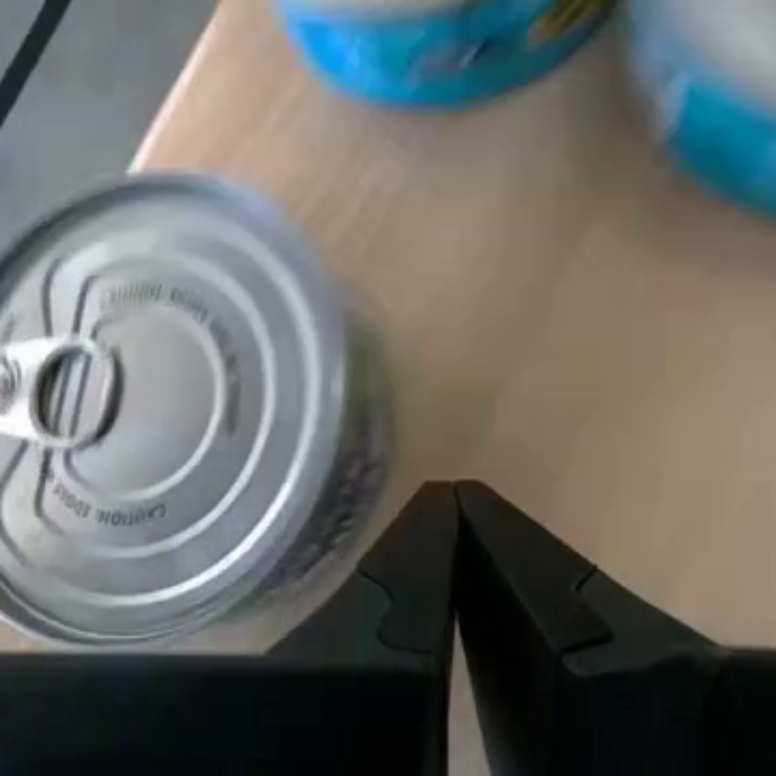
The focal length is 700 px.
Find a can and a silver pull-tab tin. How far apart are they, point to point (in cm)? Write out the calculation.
Can: pixel (162, 406), depth ≈ 11.6 cm
Silver pull-tab tin: pixel (9, 384), depth ≈ 12.4 cm
Offset across the image ≈ 3.0 cm
Depth offset = 12.4 − 11.6 = 0.8 cm
Total distance = √(offset across the image² + depth offset²) = √(3.0² + 0.8²) = 3.1 cm
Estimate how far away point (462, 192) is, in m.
0.145
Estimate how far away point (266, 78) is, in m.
0.165
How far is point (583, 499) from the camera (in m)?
0.127
